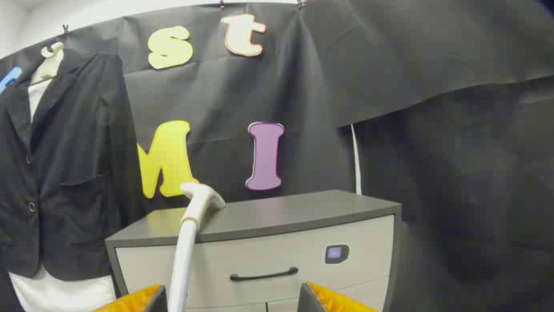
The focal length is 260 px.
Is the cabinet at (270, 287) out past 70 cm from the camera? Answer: nope
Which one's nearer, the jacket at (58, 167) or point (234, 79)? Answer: the jacket at (58, 167)
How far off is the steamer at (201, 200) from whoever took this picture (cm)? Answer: 45.5 cm
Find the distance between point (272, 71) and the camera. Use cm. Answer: 108.7 cm
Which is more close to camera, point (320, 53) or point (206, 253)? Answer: point (206, 253)
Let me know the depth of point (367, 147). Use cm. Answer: 101.4 cm
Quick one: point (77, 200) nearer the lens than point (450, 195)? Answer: yep
